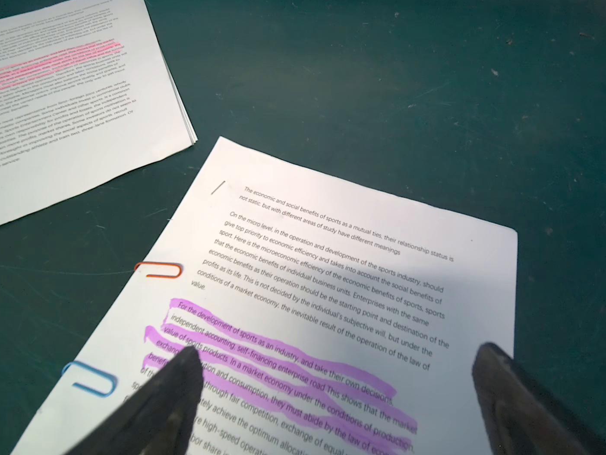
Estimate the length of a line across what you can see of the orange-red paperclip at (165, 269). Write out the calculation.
True span ≈ 3.1 cm
Edge pixels: (134, 268), (183, 271)
Apparent span = √((183 - 134)² + (271 - 268)²) = 49 px
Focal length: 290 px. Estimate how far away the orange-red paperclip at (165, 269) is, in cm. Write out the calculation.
Depth = focal length × true span / apparent span = 290 × 3.1 / 49 = 18.3 cm
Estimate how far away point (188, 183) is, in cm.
21.2
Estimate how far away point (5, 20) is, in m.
0.337
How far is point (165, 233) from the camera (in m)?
0.192
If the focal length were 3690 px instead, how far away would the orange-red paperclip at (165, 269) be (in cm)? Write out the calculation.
Depth = focal length × true span / apparent span = 3690 × 3.1 / 49 = 233.4 cm
